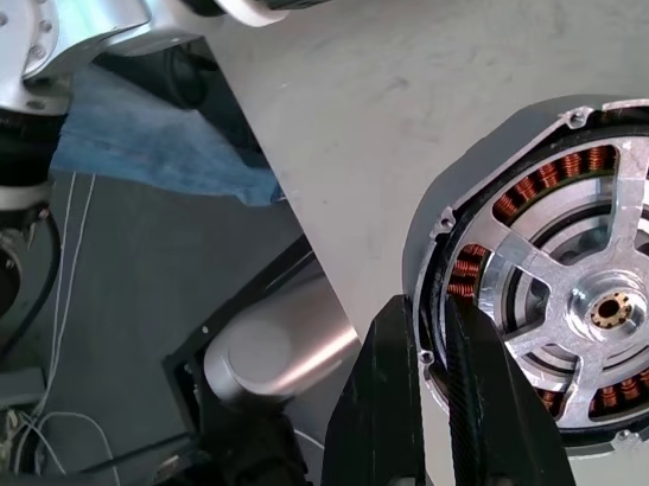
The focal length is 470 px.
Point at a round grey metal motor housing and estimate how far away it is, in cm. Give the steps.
Position in the image: (597, 224)
Endpoints: (581, 96), (581, 452)
Size in pixels = 452 − 96 = 356 px
Actual size ≈ 7.6 cm
Distance from the camera = focal length × actual size / size in pixels = 470 × 7.6 / 356 = 10.0 cm
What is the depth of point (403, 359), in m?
0.077
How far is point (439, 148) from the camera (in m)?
0.220
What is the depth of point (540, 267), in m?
0.092
